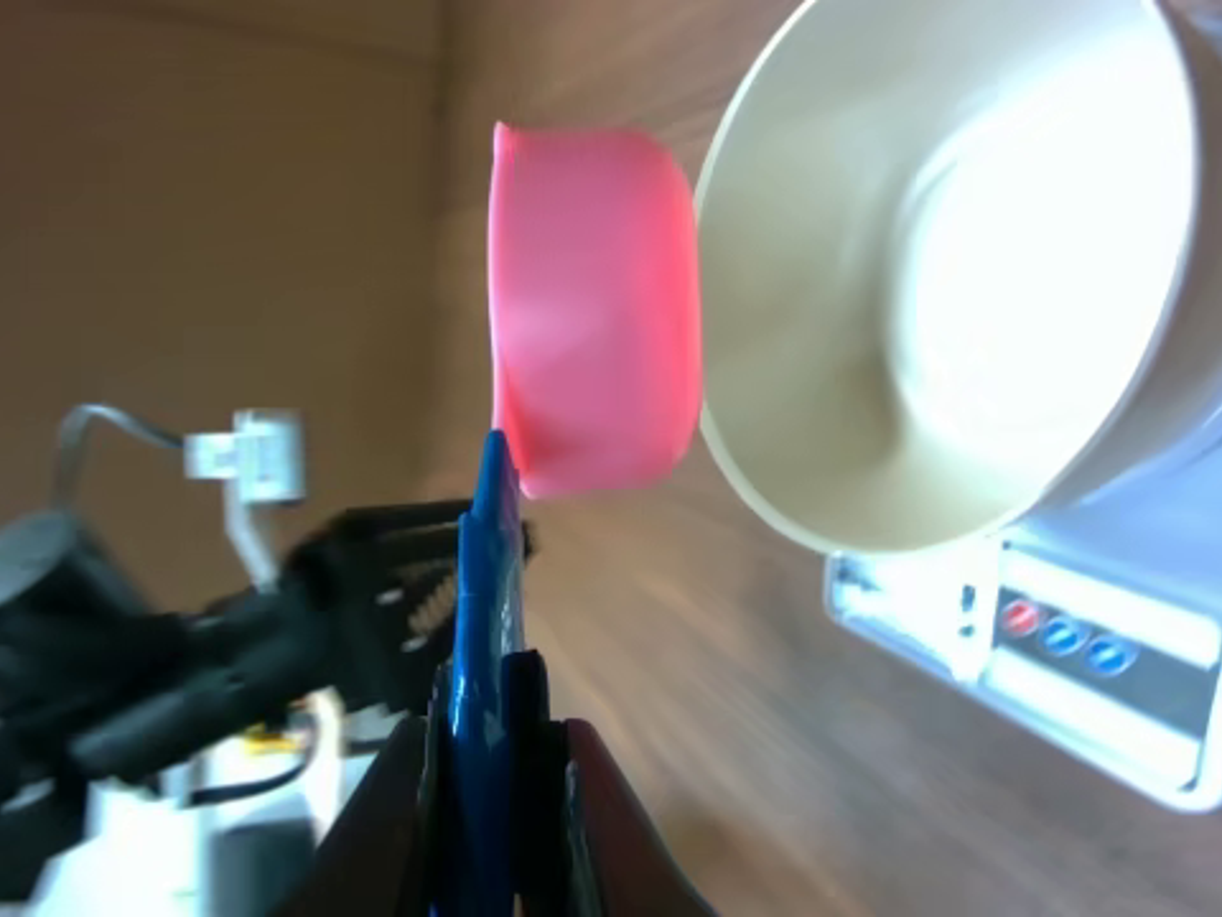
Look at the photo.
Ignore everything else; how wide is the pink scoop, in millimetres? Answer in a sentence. To grasp the pink scoop, the gripper must open about 36 millimeters.
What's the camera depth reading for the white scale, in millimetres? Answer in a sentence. As far as I can tell, the white scale is 248 millimeters from the camera.
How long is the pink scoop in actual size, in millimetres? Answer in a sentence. A ruler laid along the pink scoop would read about 62 millimeters.
